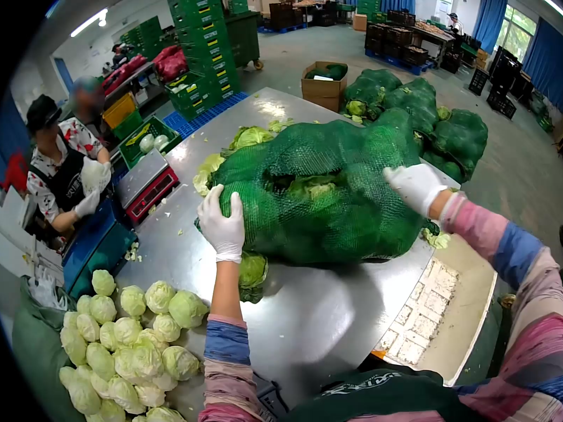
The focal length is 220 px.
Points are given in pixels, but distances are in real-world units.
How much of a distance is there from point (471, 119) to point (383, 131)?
1.39 meters

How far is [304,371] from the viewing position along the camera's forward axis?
19.86 inches

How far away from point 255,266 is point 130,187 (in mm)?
730

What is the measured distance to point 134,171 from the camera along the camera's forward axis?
2.926ft

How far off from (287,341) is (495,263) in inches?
22.07

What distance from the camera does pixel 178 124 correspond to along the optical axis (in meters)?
2.38

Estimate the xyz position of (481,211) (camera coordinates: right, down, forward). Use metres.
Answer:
(0.284, -0.001, 0.210)

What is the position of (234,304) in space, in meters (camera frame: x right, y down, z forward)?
(-0.088, 0.163, 0.351)

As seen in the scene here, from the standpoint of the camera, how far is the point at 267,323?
586 millimetres

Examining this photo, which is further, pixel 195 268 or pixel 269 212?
pixel 195 268

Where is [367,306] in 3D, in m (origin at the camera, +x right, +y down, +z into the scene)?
(0.292, 0.334, 0.655)

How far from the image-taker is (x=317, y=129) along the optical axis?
19.88 inches

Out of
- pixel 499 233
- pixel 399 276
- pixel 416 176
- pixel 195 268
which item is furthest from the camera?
pixel 195 268

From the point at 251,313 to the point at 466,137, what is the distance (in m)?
1.70

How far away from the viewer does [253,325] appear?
58.9 centimetres

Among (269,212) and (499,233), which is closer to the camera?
(499,233)

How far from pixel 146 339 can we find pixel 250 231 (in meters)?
0.51

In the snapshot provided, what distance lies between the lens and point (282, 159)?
46.0cm

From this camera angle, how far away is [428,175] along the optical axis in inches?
11.50

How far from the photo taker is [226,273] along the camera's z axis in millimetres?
363

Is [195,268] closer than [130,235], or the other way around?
[195,268]

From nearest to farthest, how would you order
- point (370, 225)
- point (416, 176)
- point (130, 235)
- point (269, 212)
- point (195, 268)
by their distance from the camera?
point (416, 176), point (269, 212), point (370, 225), point (195, 268), point (130, 235)

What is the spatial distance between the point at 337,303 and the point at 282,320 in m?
0.17
